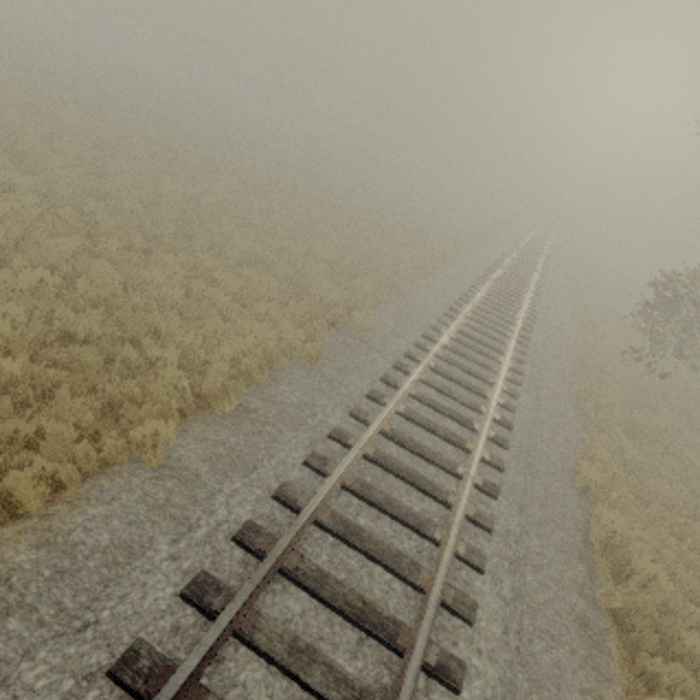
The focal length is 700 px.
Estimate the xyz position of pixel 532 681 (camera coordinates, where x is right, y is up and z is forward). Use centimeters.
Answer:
(178, -325, 826)

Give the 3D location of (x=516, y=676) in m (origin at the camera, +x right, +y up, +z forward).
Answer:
(1.62, -3.19, 8.18)

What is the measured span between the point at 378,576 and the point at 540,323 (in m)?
19.1

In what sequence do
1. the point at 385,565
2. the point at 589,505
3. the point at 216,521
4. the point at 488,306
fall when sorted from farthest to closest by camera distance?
1. the point at 488,306
2. the point at 589,505
3. the point at 385,565
4. the point at 216,521

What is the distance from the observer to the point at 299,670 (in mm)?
6514

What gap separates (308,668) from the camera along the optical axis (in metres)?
6.58

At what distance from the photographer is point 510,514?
11.2 metres

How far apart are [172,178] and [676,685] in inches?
727

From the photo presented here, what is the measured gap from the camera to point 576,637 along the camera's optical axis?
9.46 meters

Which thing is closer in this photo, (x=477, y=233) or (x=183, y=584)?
(x=183, y=584)

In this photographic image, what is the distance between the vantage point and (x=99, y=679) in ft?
18.2

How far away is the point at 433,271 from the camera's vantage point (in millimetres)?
27634

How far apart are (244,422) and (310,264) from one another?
35.2 feet

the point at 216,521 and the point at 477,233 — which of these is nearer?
the point at 216,521

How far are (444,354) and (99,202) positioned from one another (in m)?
9.40

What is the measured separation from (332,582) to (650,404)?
17.3 m

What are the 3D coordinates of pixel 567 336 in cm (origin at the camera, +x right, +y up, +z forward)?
(762, 72, 2656)

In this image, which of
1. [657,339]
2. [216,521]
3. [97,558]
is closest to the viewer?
[97,558]

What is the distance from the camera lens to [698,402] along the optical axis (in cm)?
2530

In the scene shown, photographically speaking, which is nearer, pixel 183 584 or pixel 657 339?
pixel 183 584

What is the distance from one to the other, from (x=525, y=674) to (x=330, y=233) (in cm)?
1886

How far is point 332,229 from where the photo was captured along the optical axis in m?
27.0
